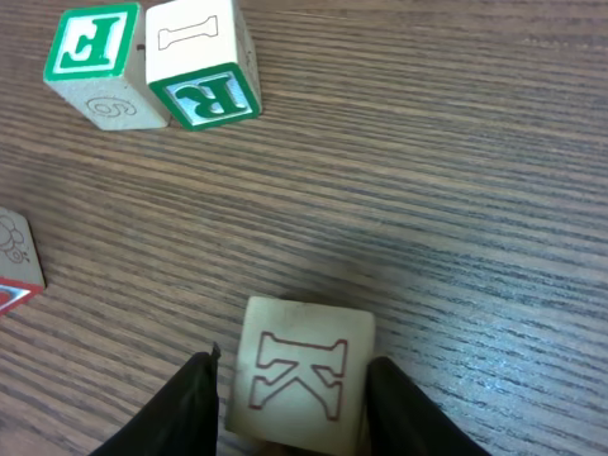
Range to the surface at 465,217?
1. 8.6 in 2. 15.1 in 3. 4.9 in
3
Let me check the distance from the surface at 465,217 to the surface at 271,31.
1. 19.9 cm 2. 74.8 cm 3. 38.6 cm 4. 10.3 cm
4
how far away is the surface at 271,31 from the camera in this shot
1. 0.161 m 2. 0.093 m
1
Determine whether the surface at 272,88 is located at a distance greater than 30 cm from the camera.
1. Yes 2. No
2
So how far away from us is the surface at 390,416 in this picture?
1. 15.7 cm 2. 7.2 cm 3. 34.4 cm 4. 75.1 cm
2
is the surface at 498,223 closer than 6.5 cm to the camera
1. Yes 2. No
2
